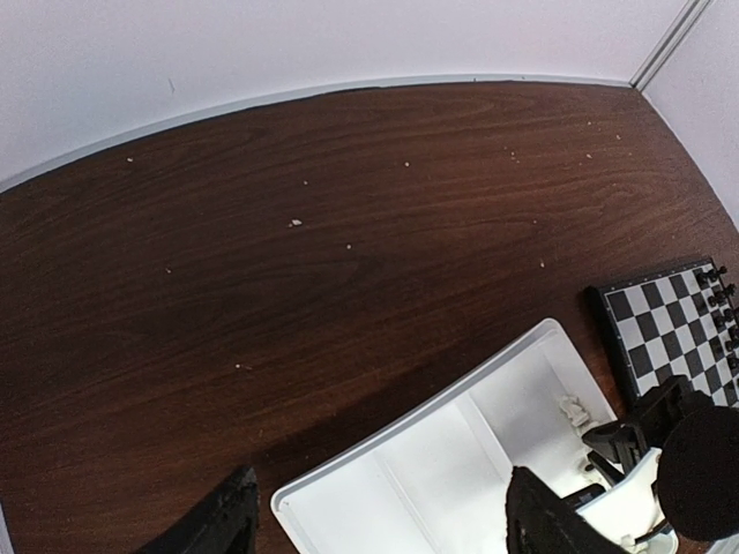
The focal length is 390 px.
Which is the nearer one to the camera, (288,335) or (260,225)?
(288,335)

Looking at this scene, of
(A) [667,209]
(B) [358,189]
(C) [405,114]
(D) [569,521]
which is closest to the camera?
(D) [569,521]

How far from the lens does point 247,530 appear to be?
8.2 cm

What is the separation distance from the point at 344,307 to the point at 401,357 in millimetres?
63

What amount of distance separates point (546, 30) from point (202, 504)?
65.9cm

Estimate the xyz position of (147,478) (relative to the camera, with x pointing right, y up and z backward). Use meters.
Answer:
(-0.183, -0.150, -0.243)

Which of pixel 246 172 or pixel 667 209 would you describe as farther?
pixel 667 209

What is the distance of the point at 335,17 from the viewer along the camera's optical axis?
36.2 cm

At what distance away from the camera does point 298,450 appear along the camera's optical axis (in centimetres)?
27.7

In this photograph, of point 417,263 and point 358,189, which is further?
point 358,189

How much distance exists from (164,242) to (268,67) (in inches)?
9.30

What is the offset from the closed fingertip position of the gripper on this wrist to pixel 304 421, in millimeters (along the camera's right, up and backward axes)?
(-60, -50, -192)

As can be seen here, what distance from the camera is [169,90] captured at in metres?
0.357

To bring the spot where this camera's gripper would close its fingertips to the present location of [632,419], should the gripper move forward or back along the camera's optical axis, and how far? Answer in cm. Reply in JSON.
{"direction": "forward", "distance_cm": 11.3}

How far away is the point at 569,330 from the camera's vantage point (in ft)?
1.170

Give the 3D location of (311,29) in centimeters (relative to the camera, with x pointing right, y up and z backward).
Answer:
(-7.7, 29.0, -36.5)

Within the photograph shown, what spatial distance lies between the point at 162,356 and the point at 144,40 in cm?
31.4

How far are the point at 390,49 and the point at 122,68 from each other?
0.320m

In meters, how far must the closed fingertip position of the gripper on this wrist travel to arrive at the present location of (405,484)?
0.209

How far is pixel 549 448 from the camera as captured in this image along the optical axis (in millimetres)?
302

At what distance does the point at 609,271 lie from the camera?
396mm

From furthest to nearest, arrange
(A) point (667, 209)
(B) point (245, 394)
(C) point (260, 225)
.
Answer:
(A) point (667, 209) → (C) point (260, 225) → (B) point (245, 394)

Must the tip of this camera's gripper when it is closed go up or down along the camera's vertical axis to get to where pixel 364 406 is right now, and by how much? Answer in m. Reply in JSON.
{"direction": "down", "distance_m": 0.041}

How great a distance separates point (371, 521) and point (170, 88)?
0.473m

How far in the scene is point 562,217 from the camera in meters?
0.414

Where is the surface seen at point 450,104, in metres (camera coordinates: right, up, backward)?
(0.092, 0.239, -0.461)

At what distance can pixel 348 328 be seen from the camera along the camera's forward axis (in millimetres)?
322
